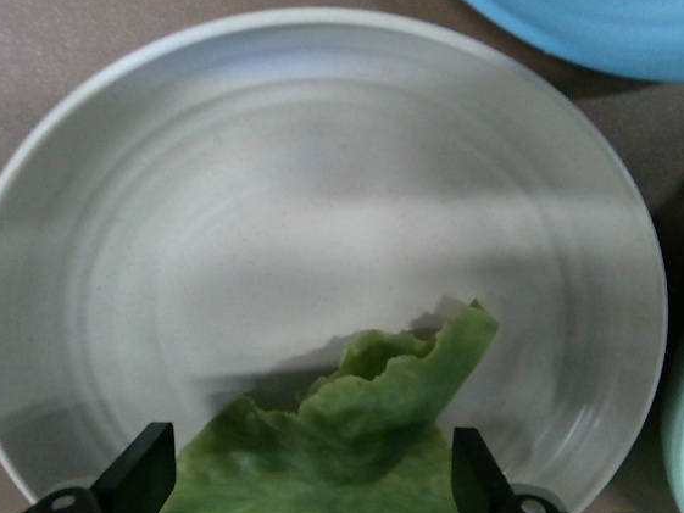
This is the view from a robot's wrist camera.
Which is at a greater distance from the camera, the beige plate @ x=255, y=191 or point x=420, y=467? Reply in plain English.

Looks like point x=420, y=467.

Which is at a greater distance from the camera, point x=634, y=466 or the lettuce @ x=342, y=459? Reply in plain English.

Looks like point x=634, y=466.

Which is at a greater distance from the camera, point x=161, y=435 or point x=488, y=89? Reply in plain English.

Looks like point x=161, y=435.

Is point x=222, y=133 in excess of 19 cm from the lens? Yes or no?

No.

